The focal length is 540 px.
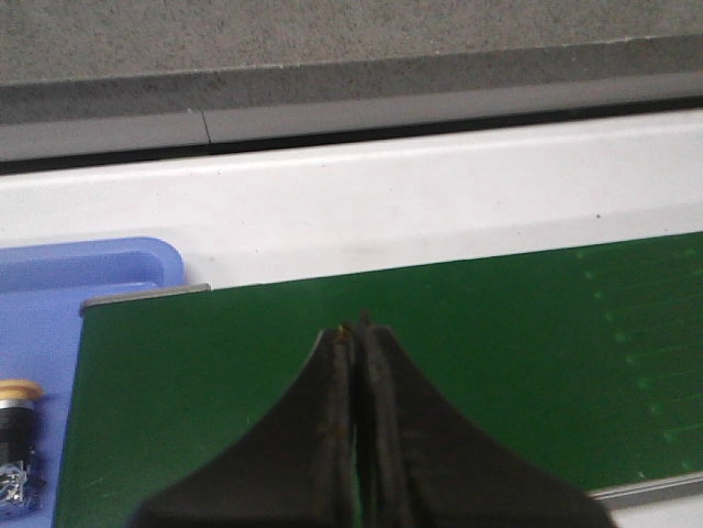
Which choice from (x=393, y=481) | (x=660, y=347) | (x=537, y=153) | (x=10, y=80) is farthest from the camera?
(x=537, y=153)

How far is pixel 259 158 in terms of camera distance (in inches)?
19.51

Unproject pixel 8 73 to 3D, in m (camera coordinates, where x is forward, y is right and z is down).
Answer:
(0.419, -0.266, -0.128)

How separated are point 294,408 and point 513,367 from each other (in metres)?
0.254

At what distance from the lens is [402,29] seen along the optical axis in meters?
0.459

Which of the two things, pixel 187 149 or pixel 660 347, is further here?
pixel 187 149

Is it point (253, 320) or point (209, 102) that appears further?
point (209, 102)

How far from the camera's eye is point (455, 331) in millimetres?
324

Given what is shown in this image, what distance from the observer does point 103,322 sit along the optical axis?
1.068 feet

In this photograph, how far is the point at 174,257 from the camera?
15.65 inches

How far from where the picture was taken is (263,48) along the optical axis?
44.1cm

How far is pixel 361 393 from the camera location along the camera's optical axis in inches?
4.26

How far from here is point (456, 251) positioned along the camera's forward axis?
43.5 cm

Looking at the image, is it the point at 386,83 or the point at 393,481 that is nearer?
the point at 393,481

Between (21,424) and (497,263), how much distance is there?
0.311 m

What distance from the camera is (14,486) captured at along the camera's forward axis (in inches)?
12.09

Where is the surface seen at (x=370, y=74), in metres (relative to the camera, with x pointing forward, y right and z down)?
(0.447, 0.015, -0.137)

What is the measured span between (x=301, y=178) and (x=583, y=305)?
0.257 metres

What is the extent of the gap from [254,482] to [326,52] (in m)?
0.419

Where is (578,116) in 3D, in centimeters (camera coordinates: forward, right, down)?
(53.4, 22.3, -12.2)

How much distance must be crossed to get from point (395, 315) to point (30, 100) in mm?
331

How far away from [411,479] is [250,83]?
1.359 feet

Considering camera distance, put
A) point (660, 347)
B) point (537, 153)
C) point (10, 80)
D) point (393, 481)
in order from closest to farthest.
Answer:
point (393, 481) < point (660, 347) < point (10, 80) < point (537, 153)
